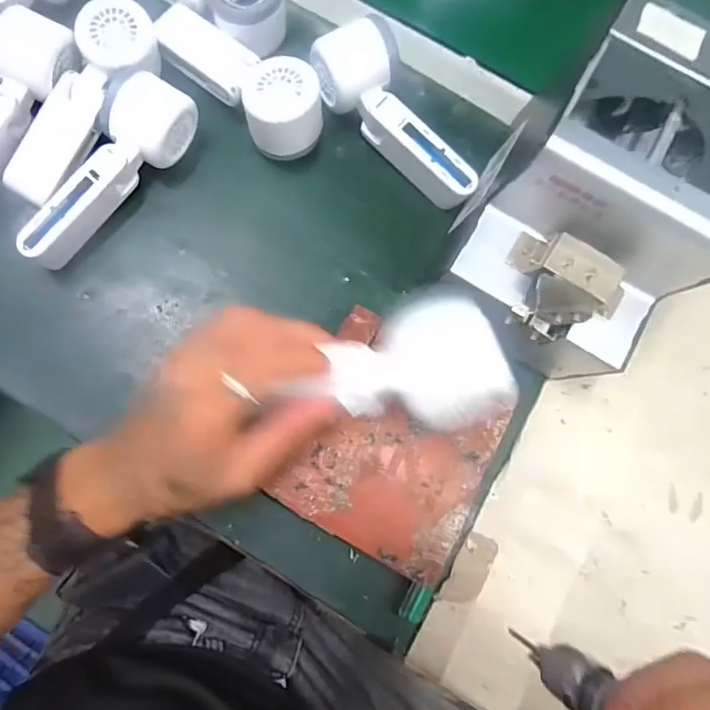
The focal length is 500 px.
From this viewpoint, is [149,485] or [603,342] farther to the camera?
[603,342]

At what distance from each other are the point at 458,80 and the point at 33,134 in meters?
0.35

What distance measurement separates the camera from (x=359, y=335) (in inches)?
13.72

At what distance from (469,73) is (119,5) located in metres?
0.29

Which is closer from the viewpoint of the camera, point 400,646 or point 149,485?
point 149,485

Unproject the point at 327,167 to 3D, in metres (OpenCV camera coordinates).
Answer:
(-0.025, -0.156, 0.401)

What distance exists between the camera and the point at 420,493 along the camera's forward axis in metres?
0.34

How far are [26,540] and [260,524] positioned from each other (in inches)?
5.98

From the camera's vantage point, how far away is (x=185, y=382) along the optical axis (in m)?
0.23

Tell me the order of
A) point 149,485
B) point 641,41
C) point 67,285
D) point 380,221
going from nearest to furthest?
point 149,485 < point 641,41 < point 67,285 < point 380,221

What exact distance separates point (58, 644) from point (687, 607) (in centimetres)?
51.0

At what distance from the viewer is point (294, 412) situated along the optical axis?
266 millimetres

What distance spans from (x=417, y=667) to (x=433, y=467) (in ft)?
0.46

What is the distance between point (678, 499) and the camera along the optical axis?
1.370 feet

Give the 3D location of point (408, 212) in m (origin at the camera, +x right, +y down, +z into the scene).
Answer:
(0.040, -0.118, 0.410)

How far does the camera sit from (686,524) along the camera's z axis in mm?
416

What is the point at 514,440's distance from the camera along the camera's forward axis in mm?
399

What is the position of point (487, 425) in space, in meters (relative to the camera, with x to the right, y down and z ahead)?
(0.084, 0.046, 0.354)

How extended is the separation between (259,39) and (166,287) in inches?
8.29

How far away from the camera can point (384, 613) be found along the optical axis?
14.33 inches

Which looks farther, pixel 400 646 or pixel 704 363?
pixel 704 363

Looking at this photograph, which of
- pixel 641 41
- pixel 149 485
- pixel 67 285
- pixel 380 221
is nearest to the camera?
pixel 149 485

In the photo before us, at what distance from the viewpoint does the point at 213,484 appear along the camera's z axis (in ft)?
0.84
